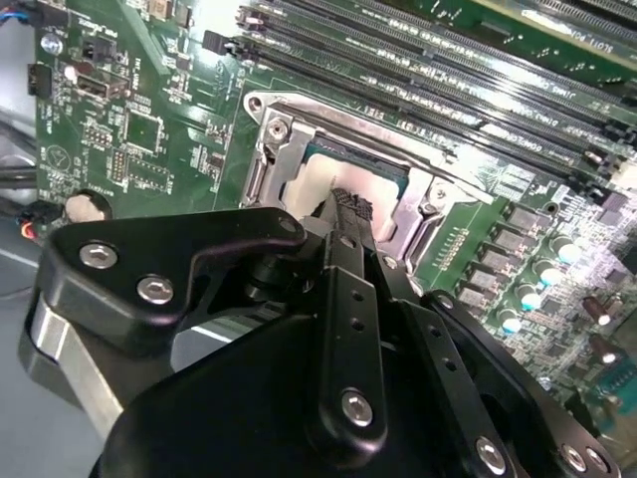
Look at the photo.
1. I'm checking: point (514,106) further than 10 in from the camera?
nope
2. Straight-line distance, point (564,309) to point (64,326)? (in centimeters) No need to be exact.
around 19 cm
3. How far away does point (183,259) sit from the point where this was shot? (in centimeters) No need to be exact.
around 8 cm
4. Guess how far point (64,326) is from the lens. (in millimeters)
around 67 mm
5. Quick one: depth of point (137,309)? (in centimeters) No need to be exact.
around 6 cm
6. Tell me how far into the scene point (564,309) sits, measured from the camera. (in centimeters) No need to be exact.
around 18 cm
